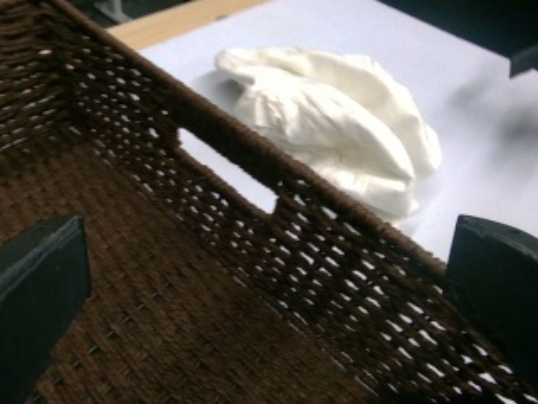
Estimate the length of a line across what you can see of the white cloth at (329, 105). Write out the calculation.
Actual size ≈ 22.1 cm
Endpoints: (247, 49), (428, 174)
Size in the image = √((428 - 247)² + (174 - 49)²) = 220 px
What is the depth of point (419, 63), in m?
0.520
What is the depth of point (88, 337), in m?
0.222
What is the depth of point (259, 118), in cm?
30.7
